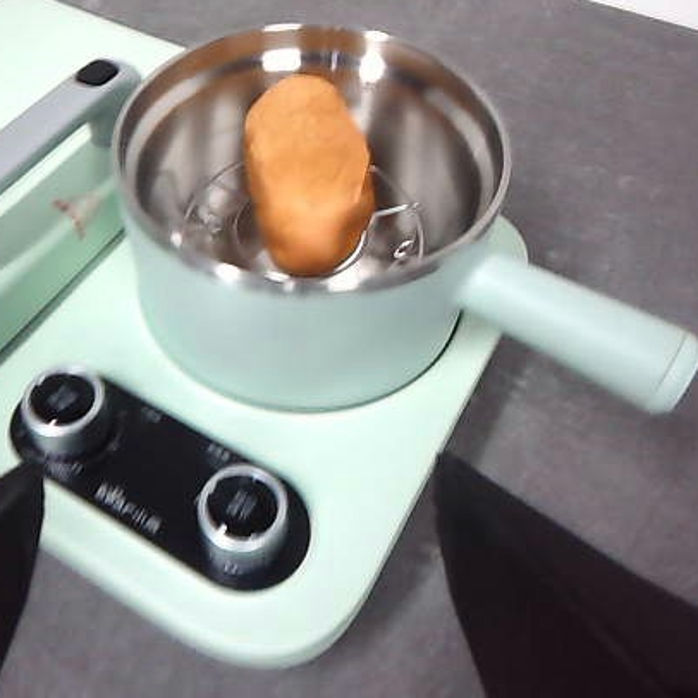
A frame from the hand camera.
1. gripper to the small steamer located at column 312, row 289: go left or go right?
The answer is right.
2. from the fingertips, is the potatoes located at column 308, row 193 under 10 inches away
yep
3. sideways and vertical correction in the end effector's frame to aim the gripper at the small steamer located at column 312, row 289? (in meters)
Shift 0.025 meters right and 0.021 meters down.
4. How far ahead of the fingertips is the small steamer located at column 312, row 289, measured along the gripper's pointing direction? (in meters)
Estimated 0.143 meters.
